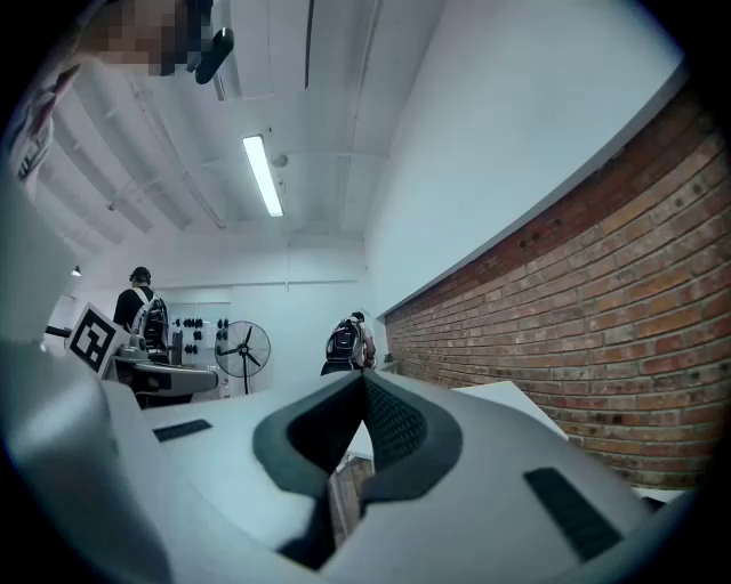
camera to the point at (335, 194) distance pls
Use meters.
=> About 2.482 m
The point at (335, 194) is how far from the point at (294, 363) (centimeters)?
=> About 273.0 cm
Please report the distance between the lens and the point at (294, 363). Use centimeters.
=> About 244.5 cm
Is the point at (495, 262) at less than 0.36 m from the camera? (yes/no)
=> No
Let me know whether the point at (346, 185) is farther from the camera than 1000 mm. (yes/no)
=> Yes
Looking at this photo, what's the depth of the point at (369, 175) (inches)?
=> About 81.8 in
